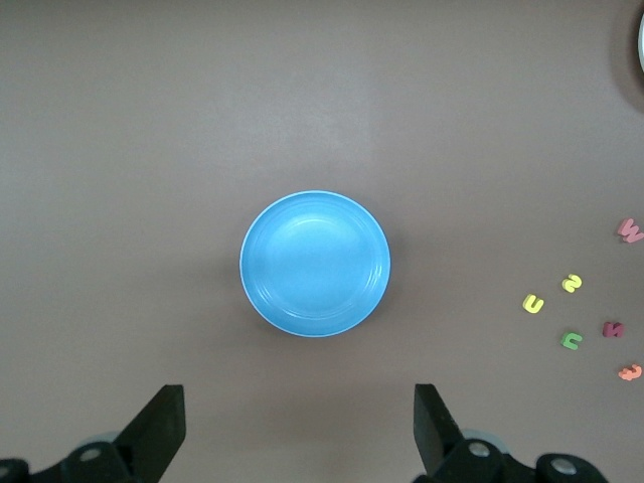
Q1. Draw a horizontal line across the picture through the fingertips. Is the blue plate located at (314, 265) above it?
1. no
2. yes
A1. 2

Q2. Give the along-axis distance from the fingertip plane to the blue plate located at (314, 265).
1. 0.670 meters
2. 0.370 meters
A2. 2

